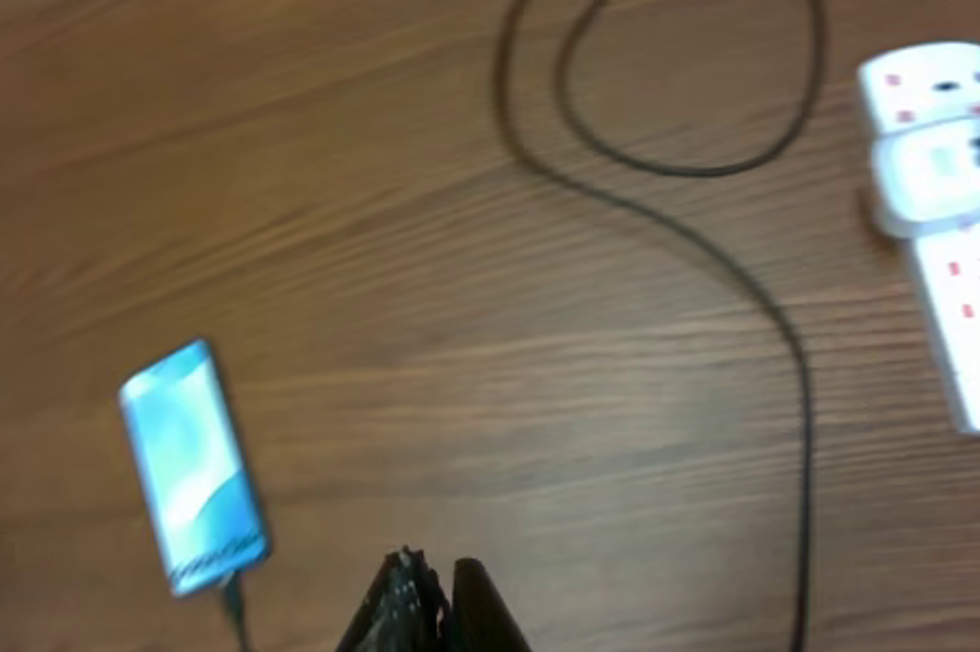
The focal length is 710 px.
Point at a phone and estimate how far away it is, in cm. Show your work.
Location: (200, 498)
Edges: (158, 361), (224, 577)
Size in pixels = √((224 − 158)² + (577 − 361)²) = 226 px
Actual size ≈ 15.7 cm
Distance from the camera = focal length × actual size / size in pixels = 710 × 15.7 / 226 = 49.3 cm
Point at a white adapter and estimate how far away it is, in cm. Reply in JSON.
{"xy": [935, 85], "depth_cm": 36.5}
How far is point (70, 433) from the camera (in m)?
0.520
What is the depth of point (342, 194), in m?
0.492
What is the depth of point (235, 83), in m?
0.543
